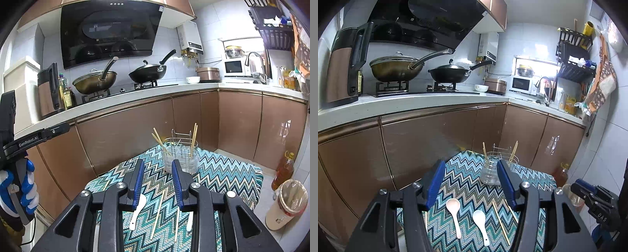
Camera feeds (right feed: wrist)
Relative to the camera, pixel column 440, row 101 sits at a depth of 0.468 meters.
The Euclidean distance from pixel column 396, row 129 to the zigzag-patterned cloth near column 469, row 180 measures 0.370 meters.
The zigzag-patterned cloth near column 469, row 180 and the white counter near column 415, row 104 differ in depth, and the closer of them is the white counter.
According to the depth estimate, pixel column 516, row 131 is 1.231 meters from the camera.
